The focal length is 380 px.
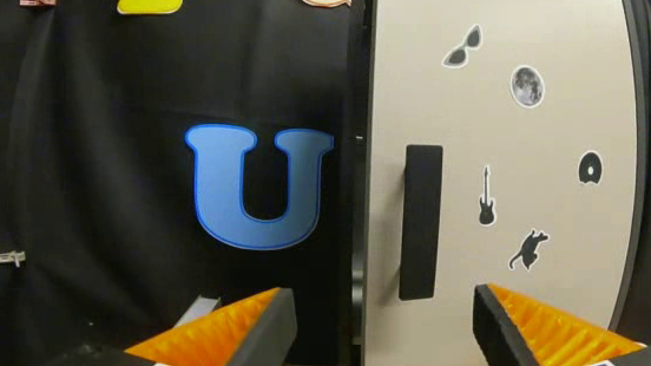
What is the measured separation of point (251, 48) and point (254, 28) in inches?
2.22

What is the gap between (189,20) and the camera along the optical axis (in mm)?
763

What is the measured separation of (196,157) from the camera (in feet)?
2.609

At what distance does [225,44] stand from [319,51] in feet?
0.718

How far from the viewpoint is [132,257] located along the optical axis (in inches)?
30.92

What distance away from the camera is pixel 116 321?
0.787m

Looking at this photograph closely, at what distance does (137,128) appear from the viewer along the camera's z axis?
771 mm

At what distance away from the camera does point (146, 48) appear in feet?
2.480

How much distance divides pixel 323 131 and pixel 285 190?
0.171 meters

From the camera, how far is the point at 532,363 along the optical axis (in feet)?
0.291

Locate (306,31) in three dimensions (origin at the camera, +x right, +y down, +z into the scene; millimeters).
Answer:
(-54, -395, 810)

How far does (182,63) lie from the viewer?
0.772m

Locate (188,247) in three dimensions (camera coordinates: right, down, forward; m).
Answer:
(-0.310, 0.173, 0.807)

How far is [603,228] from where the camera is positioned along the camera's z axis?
34.0cm

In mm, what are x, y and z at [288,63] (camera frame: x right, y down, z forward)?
(-90, -302, 810)

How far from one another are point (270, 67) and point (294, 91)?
82 mm

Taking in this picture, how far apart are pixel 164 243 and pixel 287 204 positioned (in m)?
0.303

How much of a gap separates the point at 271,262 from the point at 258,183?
0.205 m
